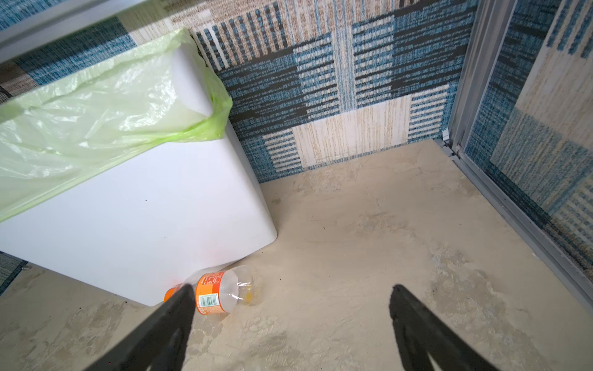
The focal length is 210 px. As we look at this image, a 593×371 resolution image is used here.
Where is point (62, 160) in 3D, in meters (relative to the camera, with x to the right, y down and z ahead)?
(-0.215, -0.020, 0.194)

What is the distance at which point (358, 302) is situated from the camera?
0.301 m

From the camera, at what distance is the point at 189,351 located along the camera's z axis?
319 millimetres

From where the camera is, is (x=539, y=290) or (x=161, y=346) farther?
(x=539, y=290)

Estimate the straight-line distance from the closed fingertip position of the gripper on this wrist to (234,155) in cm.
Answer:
20.9

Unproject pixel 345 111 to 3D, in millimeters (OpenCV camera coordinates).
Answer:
(110, -143, 443)

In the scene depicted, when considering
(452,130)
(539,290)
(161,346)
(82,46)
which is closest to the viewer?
(161,346)

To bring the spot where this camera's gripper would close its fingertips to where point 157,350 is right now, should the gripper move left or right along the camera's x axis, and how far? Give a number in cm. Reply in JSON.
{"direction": "left", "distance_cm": 4.5}

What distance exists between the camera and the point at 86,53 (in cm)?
35.5

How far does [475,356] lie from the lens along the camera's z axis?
6.0 centimetres

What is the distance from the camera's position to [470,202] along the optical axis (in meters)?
0.352

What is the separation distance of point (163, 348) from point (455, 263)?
1.193ft

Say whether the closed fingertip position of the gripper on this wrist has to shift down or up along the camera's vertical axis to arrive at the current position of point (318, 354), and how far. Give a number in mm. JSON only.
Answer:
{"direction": "down", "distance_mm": 160}

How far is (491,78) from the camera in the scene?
36.9cm

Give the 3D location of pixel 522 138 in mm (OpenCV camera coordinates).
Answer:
(369, -68, 336)

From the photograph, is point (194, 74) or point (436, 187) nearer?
point (194, 74)

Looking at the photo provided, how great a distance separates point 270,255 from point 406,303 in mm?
328

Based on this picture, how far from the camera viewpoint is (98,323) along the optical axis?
394 mm

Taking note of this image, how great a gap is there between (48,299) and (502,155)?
982 mm

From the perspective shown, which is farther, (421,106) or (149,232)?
(421,106)

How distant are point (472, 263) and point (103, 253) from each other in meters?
0.507

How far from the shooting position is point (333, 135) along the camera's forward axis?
0.478 m

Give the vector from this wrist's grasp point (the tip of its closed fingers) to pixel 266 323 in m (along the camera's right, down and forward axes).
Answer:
(-0.040, 0.148, 0.222)

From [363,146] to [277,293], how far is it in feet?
1.154

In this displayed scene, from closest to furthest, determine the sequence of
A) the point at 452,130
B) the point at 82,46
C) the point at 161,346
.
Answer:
the point at 161,346
the point at 82,46
the point at 452,130

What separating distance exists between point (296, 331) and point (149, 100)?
1.049 ft

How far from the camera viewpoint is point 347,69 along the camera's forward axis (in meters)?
0.391
